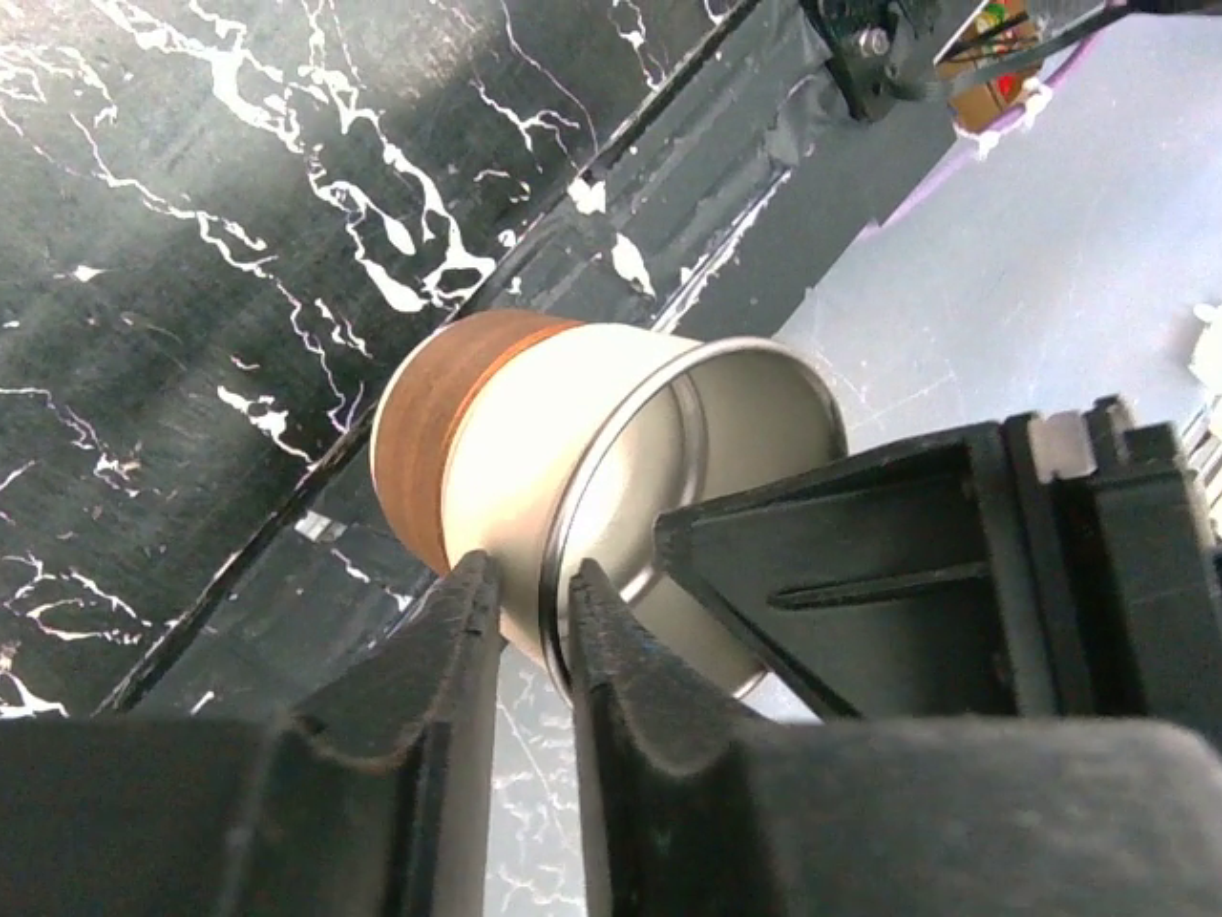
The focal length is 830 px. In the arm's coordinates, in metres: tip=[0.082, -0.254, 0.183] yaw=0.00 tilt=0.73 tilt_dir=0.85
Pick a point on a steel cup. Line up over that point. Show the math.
Steel cup: at (554, 430)
Spot straight below the gripper: (470, 514)
Gap right in the image ≈ 0.012 m
Gap up in the image ≈ 0.020 m
Image right, in the arm's axes = (cos(yaw), sin(yaw)) = (cos(0.00), sin(0.00)) = (1.000, 0.000)
Image up, in the arm's axes = (-sin(yaw), cos(yaw)) = (0.000, 1.000)
Move = gap right * image right + gap up * image up = 0.012 * (1.000, 0.000) + 0.020 * (0.000, 1.000) = (0.012, 0.020) m
Goal = tip + move = (0.082, -0.254) + (0.012, 0.020) = (0.094, -0.234) m
Distance to move = sqrt(0.012^2 + 0.020^2) = 0.023 m
Lined up to begin with (within 0.02 m)? 0.023 >= 0.02, so no
